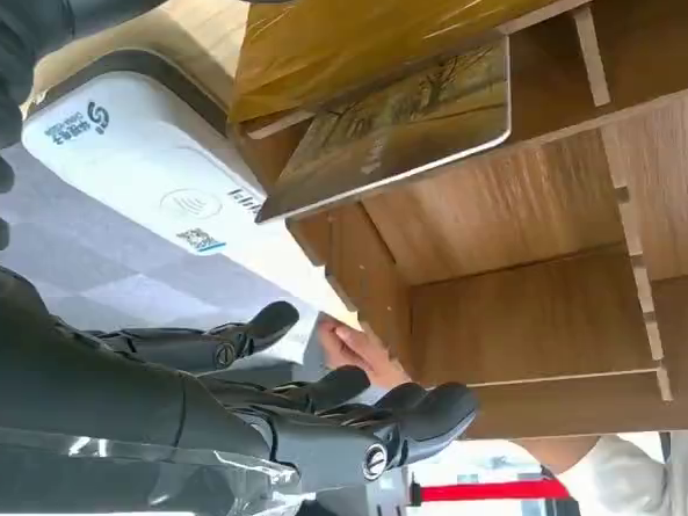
What's the distance between the surface at (658, 155) and the surface at (415, 270)?
1: 114 mm 2: 243 mm 3: 166 mm
Answer: 1
When you look at this photo, can you tell me which of the two, the surface at (367, 315) or the surface at (411, 343), is positioned farther away from the camera that took it?
1: the surface at (411, 343) 2: the surface at (367, 315)
Answer: 1
From the camera's viewpoint, is the surface at (558, 210) closer in than the surface at (592, 453)?
1: No 2: Yes
Answer: 2
